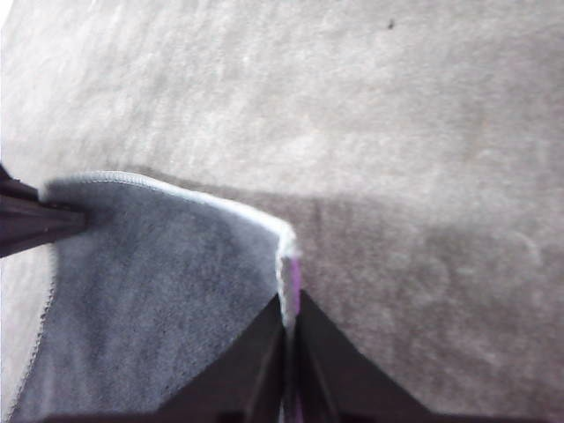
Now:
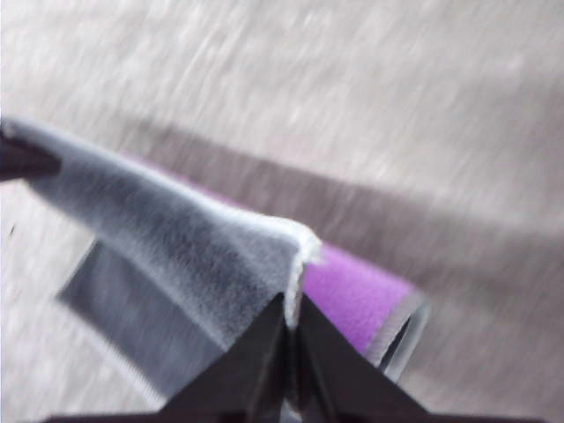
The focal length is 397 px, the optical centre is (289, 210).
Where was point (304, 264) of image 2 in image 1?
moved
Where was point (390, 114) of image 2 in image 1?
hidden
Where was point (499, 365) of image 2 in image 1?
out of view
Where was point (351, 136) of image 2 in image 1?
hidden
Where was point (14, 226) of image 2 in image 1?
out of view
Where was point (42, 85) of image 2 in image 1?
out of view
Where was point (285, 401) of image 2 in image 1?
on the gripper
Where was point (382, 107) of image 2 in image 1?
hidden
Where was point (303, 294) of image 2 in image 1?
on the gripper
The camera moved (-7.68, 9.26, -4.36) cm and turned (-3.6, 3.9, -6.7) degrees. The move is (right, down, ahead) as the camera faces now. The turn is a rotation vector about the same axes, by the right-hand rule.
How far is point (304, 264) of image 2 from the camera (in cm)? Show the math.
Match in image 1: it moved, so can't triangulate
Depth by eye: about 11.6 cm
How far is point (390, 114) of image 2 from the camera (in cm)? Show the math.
Match in image 1: hidden, so can't triangulate
Depth by eye: about 19.6 cm
